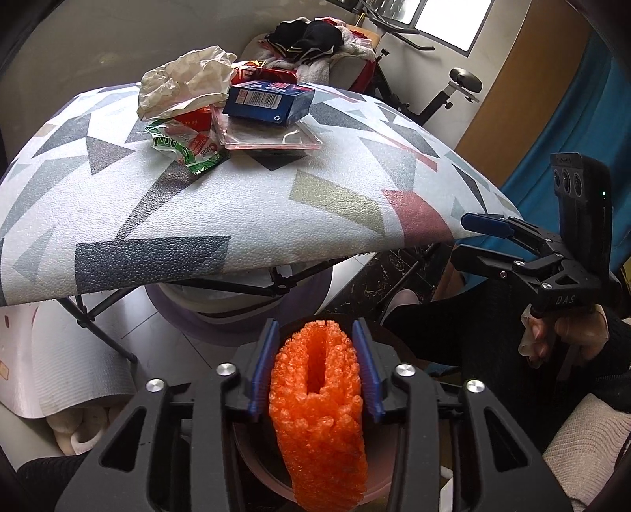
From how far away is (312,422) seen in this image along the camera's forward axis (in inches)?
2.65

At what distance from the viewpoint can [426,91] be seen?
118.7 centimetres

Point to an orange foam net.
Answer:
(317, 414)

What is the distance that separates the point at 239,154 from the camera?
213 millimetres

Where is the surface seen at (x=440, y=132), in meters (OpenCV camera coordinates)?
(0.819, -0.841, 1.251)

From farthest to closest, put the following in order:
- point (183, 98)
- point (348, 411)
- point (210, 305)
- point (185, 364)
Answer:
point (185, 364) > point (210, 305) > point (183, 98) > point (348, 411)

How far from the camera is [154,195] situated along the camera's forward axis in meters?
0.153

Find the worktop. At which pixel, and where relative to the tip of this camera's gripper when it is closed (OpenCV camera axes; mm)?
(245, 205), offset (-50, -77, 41)

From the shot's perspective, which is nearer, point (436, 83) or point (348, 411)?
point (348, 411)

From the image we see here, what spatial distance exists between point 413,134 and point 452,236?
13.06 inches

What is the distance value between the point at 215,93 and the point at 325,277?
0.424m

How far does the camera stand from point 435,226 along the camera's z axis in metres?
0.238

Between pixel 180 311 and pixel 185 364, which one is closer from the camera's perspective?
pixel 180 311

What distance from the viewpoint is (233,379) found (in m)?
0.071

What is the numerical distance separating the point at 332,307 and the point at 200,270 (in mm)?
606

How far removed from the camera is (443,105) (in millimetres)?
1129

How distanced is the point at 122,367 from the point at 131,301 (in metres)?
0.210

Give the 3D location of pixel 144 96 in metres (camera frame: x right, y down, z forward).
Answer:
(-0.183, -0.180, 0.167)

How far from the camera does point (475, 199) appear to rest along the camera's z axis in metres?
0.329
